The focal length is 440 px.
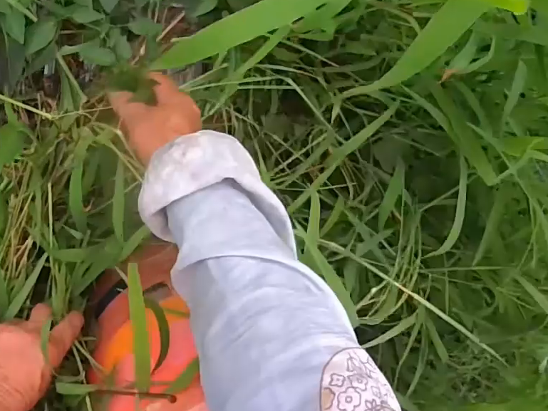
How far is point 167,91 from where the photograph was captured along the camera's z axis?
36.1cm

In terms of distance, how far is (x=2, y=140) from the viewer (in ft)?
0.797

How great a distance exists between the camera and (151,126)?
1.091 feet

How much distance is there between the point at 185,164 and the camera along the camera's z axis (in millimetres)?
289

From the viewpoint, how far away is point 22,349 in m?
0.321

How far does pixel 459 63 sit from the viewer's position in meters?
0.266

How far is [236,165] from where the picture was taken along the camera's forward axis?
0.292m
